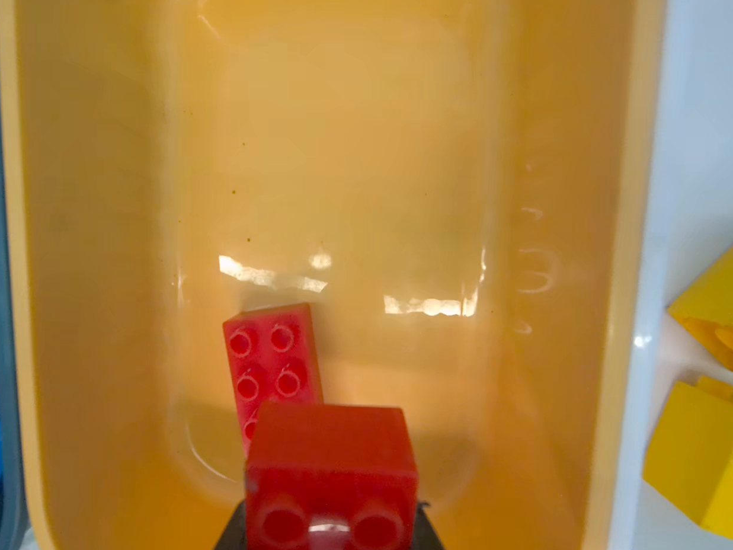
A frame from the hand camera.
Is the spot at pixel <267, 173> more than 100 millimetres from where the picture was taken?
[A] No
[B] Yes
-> B
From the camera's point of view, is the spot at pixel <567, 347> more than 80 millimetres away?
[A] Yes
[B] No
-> A
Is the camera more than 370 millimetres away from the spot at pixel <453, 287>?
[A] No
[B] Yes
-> A
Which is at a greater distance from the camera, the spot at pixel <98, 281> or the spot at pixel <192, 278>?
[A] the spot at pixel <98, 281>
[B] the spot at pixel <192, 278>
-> B
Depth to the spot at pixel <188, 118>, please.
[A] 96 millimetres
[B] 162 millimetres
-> B
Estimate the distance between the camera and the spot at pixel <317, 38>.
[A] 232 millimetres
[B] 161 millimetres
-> B
